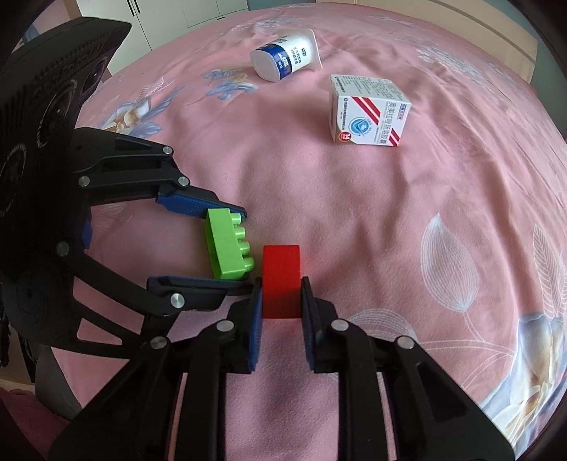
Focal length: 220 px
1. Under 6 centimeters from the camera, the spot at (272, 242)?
No.
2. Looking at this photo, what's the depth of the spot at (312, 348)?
Roughly 7.0 centimeters.
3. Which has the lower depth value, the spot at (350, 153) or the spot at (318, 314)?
Going with the spot at (318, 314).
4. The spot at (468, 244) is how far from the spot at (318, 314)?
Looks like 11.8 centimeters.
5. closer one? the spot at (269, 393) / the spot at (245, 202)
The spot at (269, 393) is the nearer one.
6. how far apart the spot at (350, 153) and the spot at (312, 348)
Straight line: 13.9 centimeters.
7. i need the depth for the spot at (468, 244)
Around 10.8 centimeters.
